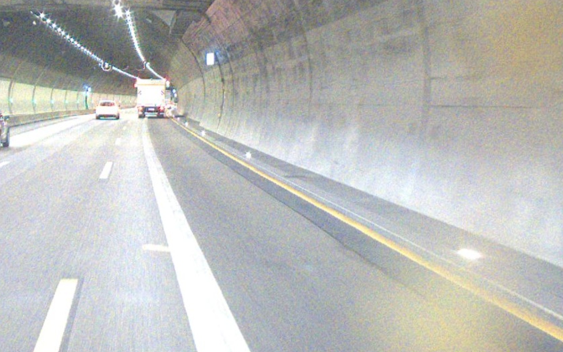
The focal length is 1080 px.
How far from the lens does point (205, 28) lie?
4692cm

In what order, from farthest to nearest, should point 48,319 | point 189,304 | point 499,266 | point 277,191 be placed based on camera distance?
point 277,191, point 499,266, point 189,304, point 48,319

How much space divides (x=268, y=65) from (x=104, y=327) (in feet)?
84.5

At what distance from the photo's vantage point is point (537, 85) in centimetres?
1160

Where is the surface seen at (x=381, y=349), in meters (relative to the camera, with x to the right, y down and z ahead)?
(0.62, 1.04, 7.04)

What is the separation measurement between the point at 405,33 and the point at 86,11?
108ft

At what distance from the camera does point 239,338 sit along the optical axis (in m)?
7.33

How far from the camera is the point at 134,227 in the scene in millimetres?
13518

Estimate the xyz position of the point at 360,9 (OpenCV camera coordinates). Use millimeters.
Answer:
(1390, -2797, 19138)

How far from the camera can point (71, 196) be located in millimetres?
17734

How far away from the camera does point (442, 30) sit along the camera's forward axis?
48.3 ft

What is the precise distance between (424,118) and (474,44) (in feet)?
7.45

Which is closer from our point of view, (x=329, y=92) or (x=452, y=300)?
(x=452, y=300)

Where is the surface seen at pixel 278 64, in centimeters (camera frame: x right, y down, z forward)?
(-8, -300, 3058)

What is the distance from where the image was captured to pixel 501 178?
12.3 meters

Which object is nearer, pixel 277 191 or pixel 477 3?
pixel 477 3

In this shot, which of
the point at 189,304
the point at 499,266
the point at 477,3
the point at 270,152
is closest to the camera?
the point at 189,304

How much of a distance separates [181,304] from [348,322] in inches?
54.5

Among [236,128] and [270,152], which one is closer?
[270,152]

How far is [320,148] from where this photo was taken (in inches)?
909

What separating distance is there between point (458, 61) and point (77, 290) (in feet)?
22.8

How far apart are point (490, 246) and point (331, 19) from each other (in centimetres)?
1095

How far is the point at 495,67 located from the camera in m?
12.8
